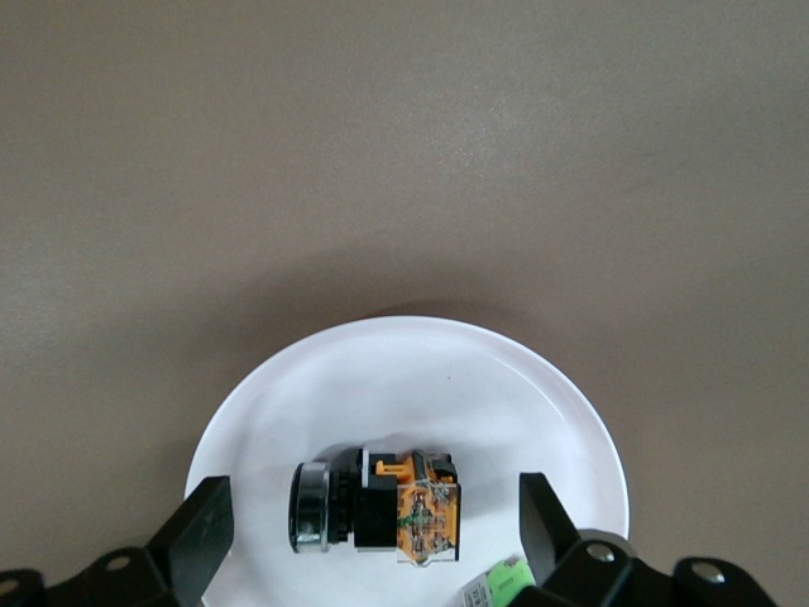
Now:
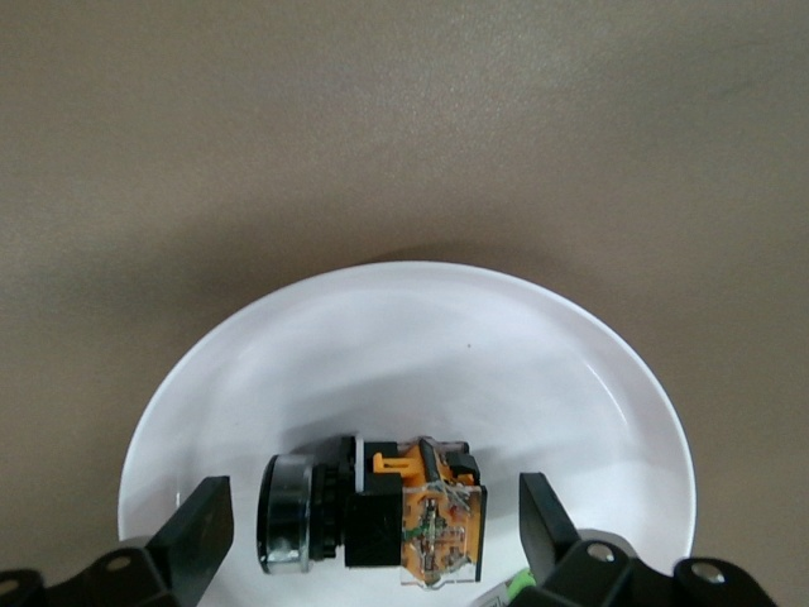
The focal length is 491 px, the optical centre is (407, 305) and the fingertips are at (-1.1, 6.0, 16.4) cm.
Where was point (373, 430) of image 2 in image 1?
[377, 444]
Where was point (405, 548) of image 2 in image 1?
[400, 532]
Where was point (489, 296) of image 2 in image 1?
[465, 340]
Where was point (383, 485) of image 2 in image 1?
[383, 483]
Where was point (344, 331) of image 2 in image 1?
[354, 368]
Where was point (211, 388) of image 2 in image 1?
[254, 413]
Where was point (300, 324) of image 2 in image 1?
[321, 362]
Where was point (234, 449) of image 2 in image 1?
[270, 458]
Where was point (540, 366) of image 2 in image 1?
[505, 393]
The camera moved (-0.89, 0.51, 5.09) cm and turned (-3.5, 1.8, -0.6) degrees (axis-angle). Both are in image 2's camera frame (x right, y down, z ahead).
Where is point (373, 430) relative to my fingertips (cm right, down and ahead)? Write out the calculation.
Match in image 1: (377, 444)
Lens distortion: small
Without the rotation = (377, 444) rotated by (3.5, -1.8, 0.6) degrees = (361, 412)
Disparity in y = 412 - 430 = -18 px
Pixels from centre = 412 - 305 = 107 px
Depth = (focal length * move down - pixels from centre * move ahead) / disparity = (491 * 0.51 - 107 * 5.09) / (-18) = (250.41 - 544.63) / (-18) = -294.22 / (-18) = 16.3 cm
Right of the camera = (x - centre x) * depth / focal length = (373 - 407) * 16.3 / 491 = -1.1 cm
Down from the camera = (y - centre y) * depth / focal length = (430 - 305) * 16.3 / 491 = 4.1 cm
Offset = (right, down, depth) - fingertips = (-1.1, 4.1, 16.3) - (-1.1, 6.0, 16.4) = (0.0, -1.9, -0.1) cm
Between the fingers? maybe
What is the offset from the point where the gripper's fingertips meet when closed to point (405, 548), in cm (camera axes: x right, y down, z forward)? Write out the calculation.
Match in image 1: (400, 532)
Lens distortion: small
Without the rotation = (400, 532) rotated by (3.5, -1.8, 0.6) degrees = (383, 497)
Disparity in y = 497 - 548 = -51 px
Pixels from centre = 497 - 305 = 192 px
Depth = (focal length * move down - pixels from centre * move ahead) / disparity = (491 * 0.51 - 192 * 5.09) / (-51) = (250.41 - 977.28) / (-51) = -726.87 / (-51) = 14.3 cm
Right of the camera = (x - centre x) * depth / focal length = (405 - 407) * 14.3 / 491 = -0.1 cm
Down from the camera = (y - centre y) * depth / focal length = (548 - 305) * 14.3 / 491 = 7.1 cm
Offset = (right, down, depth) - fingertips = (-0.1, 7.1, 14.3) - (-1.1, 6.0, 16.4) = (1.0, 1.1, -2.1) cm
Between the fingers? yes
